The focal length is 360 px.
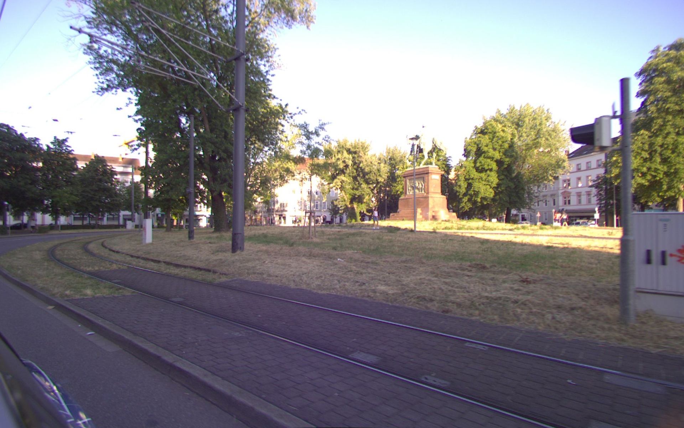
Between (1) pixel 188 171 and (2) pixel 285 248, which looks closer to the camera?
(2) pixel 285 248

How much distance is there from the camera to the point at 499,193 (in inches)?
1962

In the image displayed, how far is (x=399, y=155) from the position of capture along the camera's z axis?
248ft

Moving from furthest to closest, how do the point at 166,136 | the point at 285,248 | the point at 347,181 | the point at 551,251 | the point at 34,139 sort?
the point at 347,181, the point at 34,139, the point at 166,136, the point at 285,248, the point at 551,251

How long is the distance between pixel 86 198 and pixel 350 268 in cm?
6039

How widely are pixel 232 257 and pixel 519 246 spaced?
10227 millimetres

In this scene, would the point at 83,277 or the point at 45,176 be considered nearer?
the point at 83,277

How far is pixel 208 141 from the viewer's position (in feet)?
76.4

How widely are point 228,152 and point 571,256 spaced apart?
2255 cm

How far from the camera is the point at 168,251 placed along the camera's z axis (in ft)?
47.0

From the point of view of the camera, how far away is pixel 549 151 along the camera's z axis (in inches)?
2331

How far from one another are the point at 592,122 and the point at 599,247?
10109 millimetres

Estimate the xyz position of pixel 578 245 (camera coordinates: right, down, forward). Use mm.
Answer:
(9002, 1171, 13255)

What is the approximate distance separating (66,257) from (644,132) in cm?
4034

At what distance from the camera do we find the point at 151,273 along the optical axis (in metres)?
10.3

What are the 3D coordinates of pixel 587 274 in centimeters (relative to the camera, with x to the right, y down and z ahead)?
(543, 129, 771)

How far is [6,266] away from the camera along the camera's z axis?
1156 cm

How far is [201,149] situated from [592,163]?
263 ft

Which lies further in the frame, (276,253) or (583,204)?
(583,204)

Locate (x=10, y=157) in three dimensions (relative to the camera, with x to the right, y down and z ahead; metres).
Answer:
(-39.49, -6.54, 43.06)

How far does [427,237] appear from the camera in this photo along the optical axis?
61.9 feet

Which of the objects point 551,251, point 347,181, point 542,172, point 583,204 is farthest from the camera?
point 583,204

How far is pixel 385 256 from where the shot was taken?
11.0m
